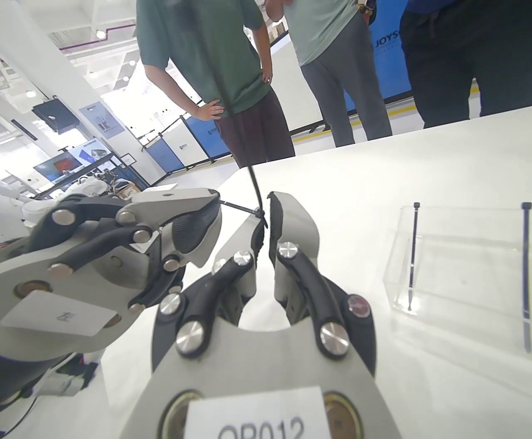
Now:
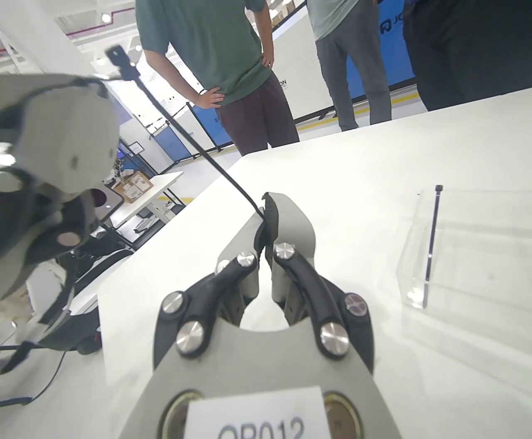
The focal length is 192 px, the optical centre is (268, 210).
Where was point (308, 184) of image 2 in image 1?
[302, 199]
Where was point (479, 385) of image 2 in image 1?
[458, 378]
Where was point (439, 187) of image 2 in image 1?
[417, 204]
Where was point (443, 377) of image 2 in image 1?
[427, 372]
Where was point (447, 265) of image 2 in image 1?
[428, 273]
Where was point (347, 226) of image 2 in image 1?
[340, 238]
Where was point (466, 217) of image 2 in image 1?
[442, 229]
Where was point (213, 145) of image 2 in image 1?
[207, 157]
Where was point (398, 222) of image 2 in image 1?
[385, 234]
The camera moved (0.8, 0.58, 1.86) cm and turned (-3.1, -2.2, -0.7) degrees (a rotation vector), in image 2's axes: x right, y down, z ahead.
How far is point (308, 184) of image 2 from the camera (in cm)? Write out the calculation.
In image 1: (302, 199)
Lens distortion: small
Without the rotation = (302, 199) rotated by (3.1, 2.2, 0.7) degrees = (310, 189)
Shift in y = 189 - 184 = 5 px, too small to triangulate
Depth: about 34.1 cm
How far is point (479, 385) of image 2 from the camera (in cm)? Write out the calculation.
In image 1: (458, 378)
Lens distortion: too large to triangulate
Depth: about 10.5 cm
